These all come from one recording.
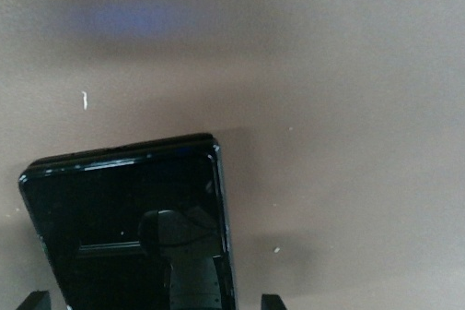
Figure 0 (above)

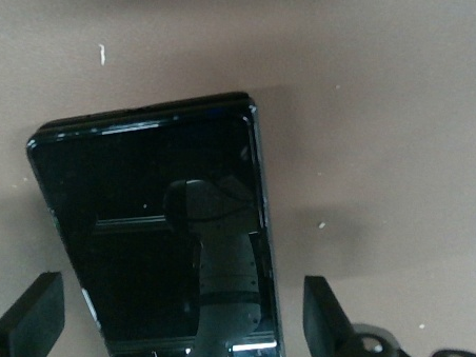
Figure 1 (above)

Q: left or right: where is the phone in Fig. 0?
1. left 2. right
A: 1.
